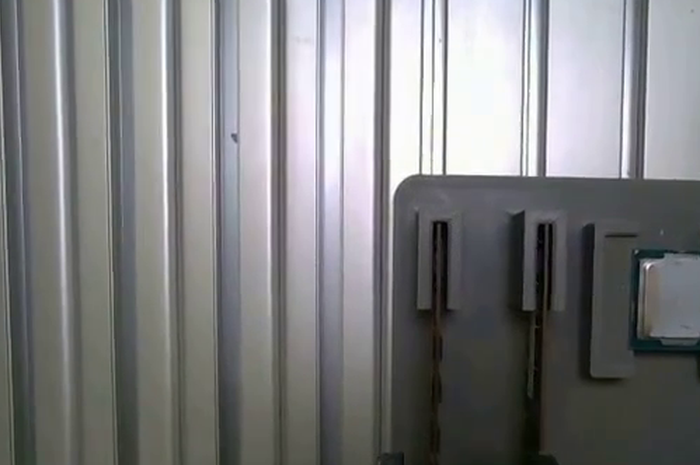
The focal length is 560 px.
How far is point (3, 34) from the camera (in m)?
0.206
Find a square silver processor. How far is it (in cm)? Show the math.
Location: (681, 286)
Edges: (679, 344), (683, 254)
Apparent size = sqrt((683 - 679)^2 + (344 - 254)^2) = 90 px
True size: about 3.3 cm
Depth = focal length * true size / apparent size = 560 * 3.3 / 90 = 20.5 cm
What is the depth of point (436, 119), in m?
0.213
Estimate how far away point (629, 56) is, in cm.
21.5
